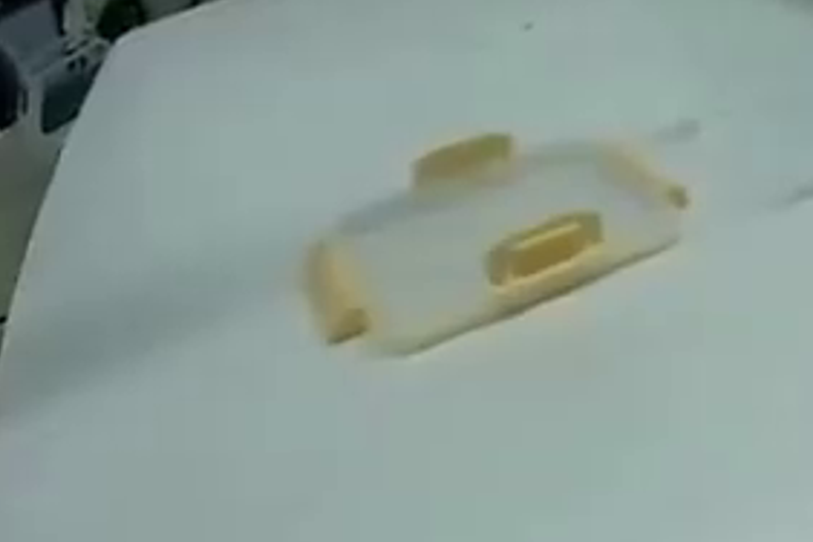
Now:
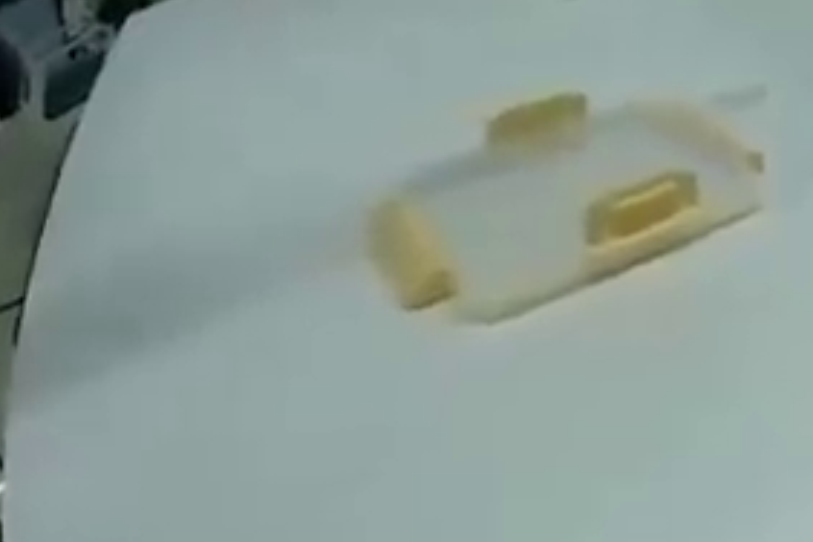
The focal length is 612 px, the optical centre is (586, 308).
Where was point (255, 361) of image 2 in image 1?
[197, 386]
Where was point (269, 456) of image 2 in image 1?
[202, 472]
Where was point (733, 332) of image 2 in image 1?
[628, 370]
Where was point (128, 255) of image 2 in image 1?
[98, 282]
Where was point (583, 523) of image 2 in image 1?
out of view
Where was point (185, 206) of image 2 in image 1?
[151, 237]
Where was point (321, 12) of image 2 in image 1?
[294, 42]
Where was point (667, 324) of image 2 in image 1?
[564, 360]
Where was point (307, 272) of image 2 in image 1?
[248, 304]
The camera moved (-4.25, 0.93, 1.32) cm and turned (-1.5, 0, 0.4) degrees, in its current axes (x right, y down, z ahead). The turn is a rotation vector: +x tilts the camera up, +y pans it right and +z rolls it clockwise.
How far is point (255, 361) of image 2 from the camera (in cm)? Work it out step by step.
Same point in image 1: (197, 386)
Lens distortion: too large to triangulate
Depth by eye ~ 23.0 cm
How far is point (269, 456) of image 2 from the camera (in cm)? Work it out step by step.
Same point in image 1: (202, 472)
Lens distortion: too large to triangulate
Depth by eye ~ 19.9 cm
